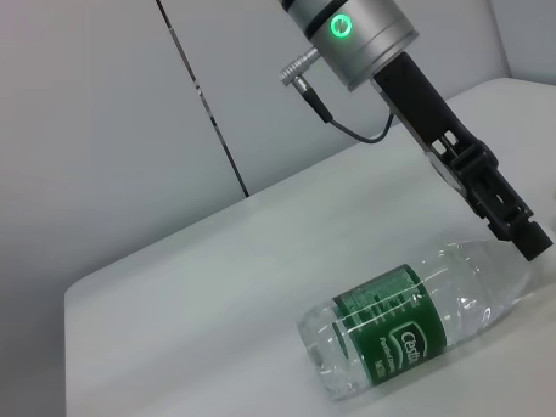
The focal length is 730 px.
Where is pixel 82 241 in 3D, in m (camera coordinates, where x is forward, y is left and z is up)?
(0.874, 0.228, -0.039)

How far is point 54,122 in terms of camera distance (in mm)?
831

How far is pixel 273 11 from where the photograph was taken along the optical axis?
2.827 ft

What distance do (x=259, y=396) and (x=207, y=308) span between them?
17.0 centimetres

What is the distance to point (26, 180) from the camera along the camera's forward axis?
0.838m

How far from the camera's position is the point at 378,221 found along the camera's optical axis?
69.0 cm

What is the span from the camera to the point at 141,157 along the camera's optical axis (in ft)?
2.858

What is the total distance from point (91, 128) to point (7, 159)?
0.312 ft

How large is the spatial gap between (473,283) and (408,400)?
0.283 feet

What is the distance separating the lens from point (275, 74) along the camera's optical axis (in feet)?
2.908

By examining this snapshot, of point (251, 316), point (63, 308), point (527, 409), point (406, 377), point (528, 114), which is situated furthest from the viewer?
point (63, 308)

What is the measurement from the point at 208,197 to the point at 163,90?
0.459 feet

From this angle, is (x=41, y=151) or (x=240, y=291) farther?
(x=41, y=151)

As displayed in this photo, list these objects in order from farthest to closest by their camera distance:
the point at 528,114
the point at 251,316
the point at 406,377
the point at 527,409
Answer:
the point at 528,114 > the point at 251,316 > the point at 406,377 > the point at 527,409

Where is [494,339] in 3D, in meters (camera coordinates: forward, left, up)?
(0.463, -0.138, -0.084)

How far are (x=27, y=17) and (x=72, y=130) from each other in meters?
0.125

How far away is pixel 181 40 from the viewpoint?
2.800 feet

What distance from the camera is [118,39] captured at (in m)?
0.830

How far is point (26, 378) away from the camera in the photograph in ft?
2.940

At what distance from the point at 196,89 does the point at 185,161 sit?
86 mm

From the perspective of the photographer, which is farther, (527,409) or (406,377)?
(406,377)

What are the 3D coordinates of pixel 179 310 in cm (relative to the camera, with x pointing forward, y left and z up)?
(68.7, 9.1, -9.5)

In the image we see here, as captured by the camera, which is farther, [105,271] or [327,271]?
[105,271]
